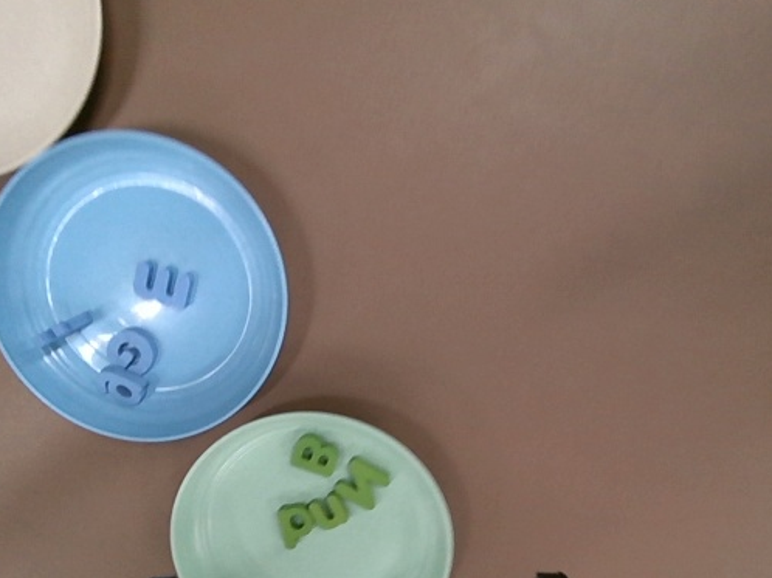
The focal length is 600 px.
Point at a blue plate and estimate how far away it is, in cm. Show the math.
Location: (135, 292)
Endpoints: (39, 159), (230, 414)
Apparent size = sqrt((230 - 39)^2 + (414 - 159)^2) = 319 px
Real size: about 19.5 cm
Distance from the camera = focal length * real size / apparent size = 600 * 19.5 / 319 = 36.7 cm
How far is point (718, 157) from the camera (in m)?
0.380
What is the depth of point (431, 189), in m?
0.388
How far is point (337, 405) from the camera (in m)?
0.423
